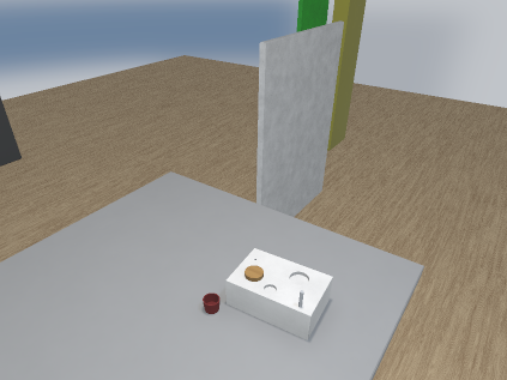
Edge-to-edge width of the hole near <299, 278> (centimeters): 3.4 cm
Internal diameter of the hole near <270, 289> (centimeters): 2.2 cm
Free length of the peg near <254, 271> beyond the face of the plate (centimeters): 0.8 cm
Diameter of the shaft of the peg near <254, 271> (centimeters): 3.3 cm
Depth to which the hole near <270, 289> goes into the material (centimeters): 0.5 cm
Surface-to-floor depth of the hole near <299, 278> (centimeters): 0.7 cm
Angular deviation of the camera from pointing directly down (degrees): 60°
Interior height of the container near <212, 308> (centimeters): 1.9 cm
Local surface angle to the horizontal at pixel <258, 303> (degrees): 90°
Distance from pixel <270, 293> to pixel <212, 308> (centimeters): 10.5 cm
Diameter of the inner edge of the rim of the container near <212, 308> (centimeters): 2.6 cm
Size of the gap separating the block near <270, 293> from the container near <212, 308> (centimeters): 1.3 cm
